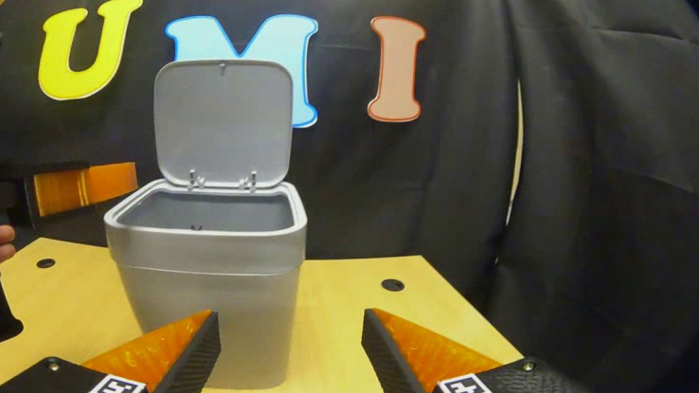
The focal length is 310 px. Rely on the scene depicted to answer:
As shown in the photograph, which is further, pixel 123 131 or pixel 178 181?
pixel 123 131

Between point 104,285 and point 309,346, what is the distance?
418 mm

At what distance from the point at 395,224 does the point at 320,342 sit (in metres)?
0.447

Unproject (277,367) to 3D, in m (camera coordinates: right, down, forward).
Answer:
(-0.075, 0.233, 0.298)

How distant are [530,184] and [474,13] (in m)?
0.547

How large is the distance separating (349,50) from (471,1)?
45.5cm

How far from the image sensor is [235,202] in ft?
1.373

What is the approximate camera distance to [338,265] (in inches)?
27.83

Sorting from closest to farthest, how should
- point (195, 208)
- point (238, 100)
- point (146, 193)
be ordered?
point (146, 193) → point (238, 100) → point (195, 208)

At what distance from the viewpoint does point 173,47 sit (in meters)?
0.495

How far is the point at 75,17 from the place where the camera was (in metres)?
0.366

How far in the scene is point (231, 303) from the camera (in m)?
0.241

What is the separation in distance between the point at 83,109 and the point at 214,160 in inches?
17.53

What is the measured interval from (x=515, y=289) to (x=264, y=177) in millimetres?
754

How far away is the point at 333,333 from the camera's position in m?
0.449

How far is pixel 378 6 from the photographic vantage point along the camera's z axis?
0.596 meters

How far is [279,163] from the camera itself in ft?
1.370

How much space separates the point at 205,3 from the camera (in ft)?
1.586

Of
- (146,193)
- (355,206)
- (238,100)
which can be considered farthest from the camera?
(355,206)

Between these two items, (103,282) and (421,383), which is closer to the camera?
(421,383)

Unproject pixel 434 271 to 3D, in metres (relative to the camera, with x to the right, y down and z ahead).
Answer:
(0.213, 0.205, 0.702)

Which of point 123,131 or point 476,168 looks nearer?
point 123,131

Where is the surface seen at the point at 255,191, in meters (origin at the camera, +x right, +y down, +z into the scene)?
(-0.134, -0.007, 0.417)
